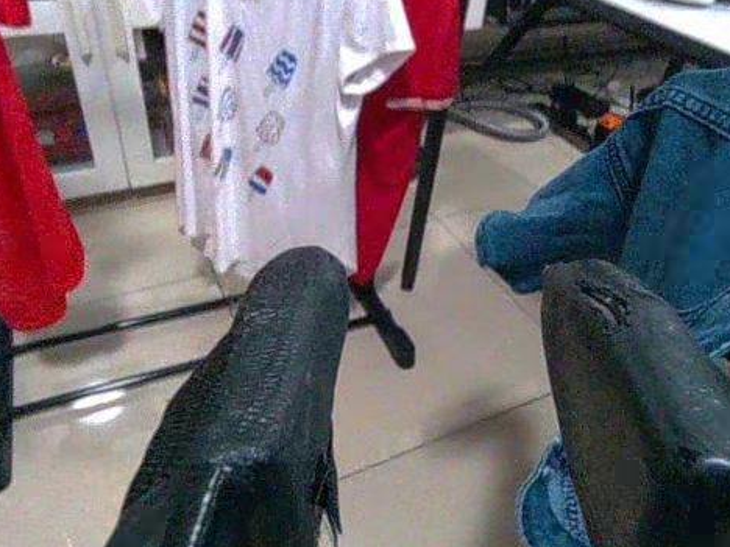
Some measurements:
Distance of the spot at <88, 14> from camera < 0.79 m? nope
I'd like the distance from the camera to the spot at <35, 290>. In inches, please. 32.8 in
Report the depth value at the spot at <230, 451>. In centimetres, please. 5.9 cm
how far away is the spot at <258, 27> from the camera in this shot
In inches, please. 31.7 in
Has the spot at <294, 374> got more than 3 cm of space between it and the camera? yep
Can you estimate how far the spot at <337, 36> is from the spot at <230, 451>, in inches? 30.4 in
